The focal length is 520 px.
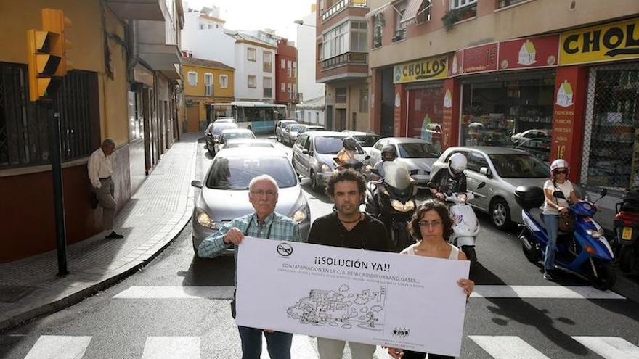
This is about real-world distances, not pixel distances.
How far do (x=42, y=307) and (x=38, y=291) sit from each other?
0.57 metres

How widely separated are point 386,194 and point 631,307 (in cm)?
335

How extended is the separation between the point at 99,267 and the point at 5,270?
1211mm

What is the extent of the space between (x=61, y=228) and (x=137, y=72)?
852 centimetres

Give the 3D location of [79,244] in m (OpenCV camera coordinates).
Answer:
(-3.90, 1.05, 8.49)

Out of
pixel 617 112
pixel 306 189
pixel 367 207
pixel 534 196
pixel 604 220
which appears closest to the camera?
pixel 534 196

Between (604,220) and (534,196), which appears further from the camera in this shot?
(604,220)

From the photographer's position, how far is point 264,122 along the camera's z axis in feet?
158

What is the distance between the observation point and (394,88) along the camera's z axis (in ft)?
87.4

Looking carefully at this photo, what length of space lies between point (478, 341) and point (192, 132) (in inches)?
2106

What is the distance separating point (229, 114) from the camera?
1768 inches

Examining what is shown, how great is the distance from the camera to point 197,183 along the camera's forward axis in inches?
337

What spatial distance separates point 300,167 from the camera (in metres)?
17.2

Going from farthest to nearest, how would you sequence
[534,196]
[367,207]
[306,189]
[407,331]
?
[306,189]
[367,207]
[534,196]
[407,331]

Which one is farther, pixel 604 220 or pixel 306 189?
pixel 306 189

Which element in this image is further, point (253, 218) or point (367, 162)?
point (367, 162)

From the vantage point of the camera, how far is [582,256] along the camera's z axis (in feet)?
21.9

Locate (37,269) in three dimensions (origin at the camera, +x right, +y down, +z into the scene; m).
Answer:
(-3.82, 1.22, 7.07)

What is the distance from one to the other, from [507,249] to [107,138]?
763cm

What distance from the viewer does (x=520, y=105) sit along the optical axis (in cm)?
1630

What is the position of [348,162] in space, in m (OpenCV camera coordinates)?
(0.60, -0.36, 10.84)

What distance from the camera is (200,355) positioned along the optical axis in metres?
4.70

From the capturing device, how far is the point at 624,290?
6727 millimetres
